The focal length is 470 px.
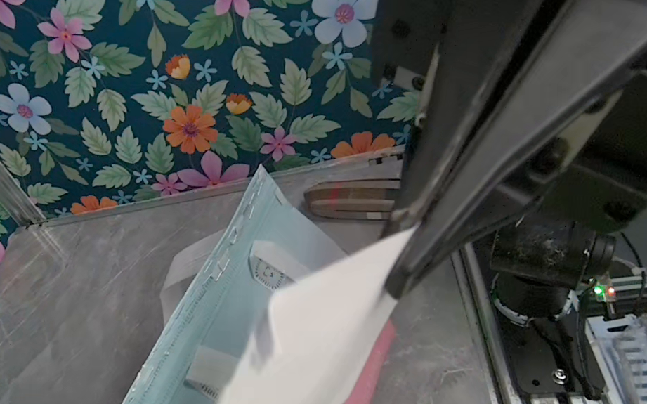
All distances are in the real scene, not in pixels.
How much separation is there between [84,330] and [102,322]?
0.029 metres

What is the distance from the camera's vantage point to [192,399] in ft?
1.007

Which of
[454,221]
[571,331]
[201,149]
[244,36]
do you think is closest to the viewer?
[454,221]

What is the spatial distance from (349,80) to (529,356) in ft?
1.387

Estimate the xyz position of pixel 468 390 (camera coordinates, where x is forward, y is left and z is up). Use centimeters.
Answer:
(50.1, -14.3, -18.2)

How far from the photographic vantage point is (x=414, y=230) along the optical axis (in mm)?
121

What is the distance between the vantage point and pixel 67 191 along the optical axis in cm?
82.6

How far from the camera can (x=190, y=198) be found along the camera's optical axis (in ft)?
2.580

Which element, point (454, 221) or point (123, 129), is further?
point (123, 129)

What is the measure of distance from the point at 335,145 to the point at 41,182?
0.540m

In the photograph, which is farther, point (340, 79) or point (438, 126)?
point (340, 79)

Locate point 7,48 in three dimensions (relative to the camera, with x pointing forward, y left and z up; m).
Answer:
(0.642, 0.462, 0.213)

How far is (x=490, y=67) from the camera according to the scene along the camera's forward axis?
130 mm

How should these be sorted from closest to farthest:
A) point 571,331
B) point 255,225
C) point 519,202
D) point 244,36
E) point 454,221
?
point 454,221 → point 519,202 → point 255,225 → point 571,331 → point 244,36

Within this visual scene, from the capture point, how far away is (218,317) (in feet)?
1.112

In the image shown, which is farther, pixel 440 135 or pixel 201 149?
pixel 201 149

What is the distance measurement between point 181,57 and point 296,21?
171 mm

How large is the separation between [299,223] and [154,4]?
40.0 cm

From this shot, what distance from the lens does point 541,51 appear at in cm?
12.7

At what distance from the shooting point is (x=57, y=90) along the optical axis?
694mm

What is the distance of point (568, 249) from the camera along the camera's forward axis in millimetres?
423

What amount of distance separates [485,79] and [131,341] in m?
0.585

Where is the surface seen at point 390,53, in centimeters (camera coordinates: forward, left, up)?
(17.0, -2.0, 4.5)
